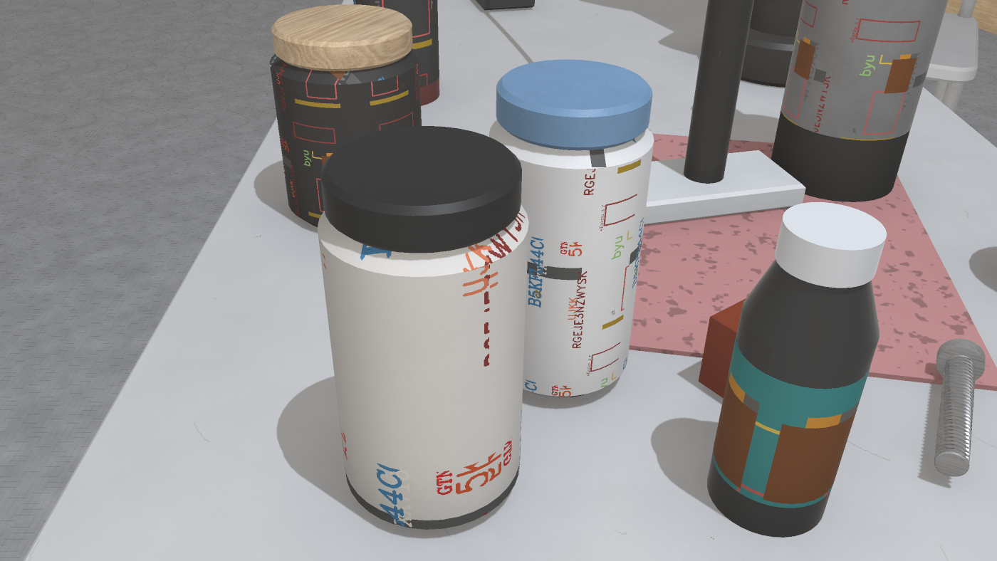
Input: how much deeper in the frame is the spot at pixel [484, 130] than the bottle at [797, 371]
Output: 34.4 cm
Input: how much deeper in the frame is the spot at pixel [789, 189] than the bolt at [956, 404]
Output: 16.2 cm
Input: how much deeper in the frame is the spot at pixel [533, 193] than the spot at pixel [847, 339]
Output: 4.7 cm
Input: how much deeper in the frame is the spot at pixel [654, 91] than the jar at [426, 320]
Output: 43.2 cm
Input: how much deeper in the frame is the spot at pixel [726, 362] than the spot at pixel [406, 333]
Output: 10.2 cm
Input: need distance the spot at pixel [789, 189] to the bottle at [797, 371]
Output: 26.1 cm
